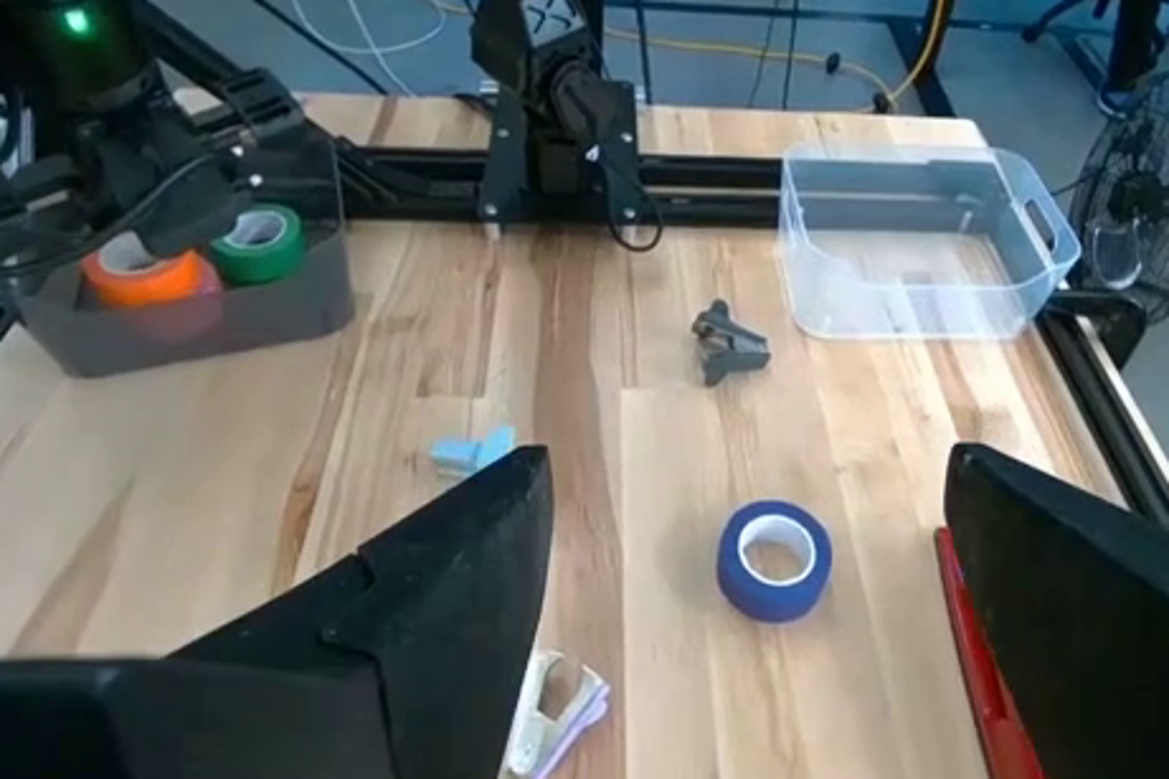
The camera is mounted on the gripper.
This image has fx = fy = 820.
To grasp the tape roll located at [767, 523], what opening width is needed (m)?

Approximately 0.061 m.

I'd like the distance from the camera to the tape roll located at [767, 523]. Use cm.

Roughly 46.5 cm from the viewpoint.

